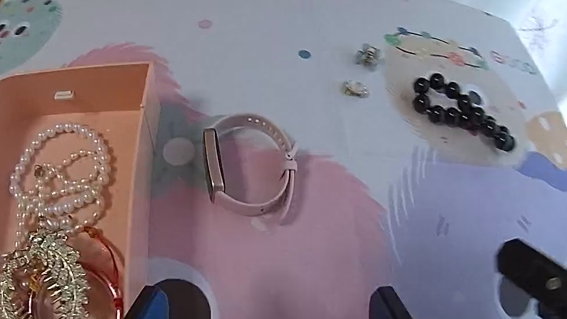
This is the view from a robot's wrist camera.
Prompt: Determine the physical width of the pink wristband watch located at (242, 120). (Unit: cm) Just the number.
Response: 6.1

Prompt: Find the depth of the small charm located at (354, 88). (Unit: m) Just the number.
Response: 0.276

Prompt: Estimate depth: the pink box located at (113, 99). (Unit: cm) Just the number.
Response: 22.5

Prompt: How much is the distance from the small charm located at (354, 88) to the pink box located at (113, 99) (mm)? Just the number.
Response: 187

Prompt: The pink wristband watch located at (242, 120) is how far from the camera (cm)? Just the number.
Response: 25.0

